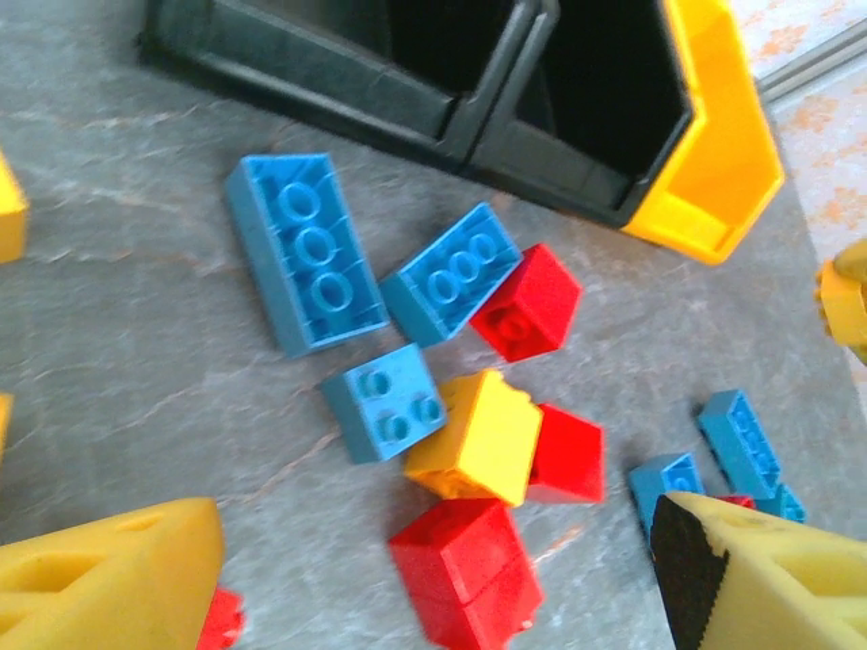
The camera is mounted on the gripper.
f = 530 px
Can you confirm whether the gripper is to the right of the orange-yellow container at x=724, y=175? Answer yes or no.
No.
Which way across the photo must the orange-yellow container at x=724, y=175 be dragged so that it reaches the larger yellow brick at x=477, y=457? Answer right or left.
Left.
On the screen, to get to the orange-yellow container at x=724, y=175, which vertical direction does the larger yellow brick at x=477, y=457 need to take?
Up.
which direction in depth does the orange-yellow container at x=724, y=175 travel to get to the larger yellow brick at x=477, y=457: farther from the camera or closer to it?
Closer.
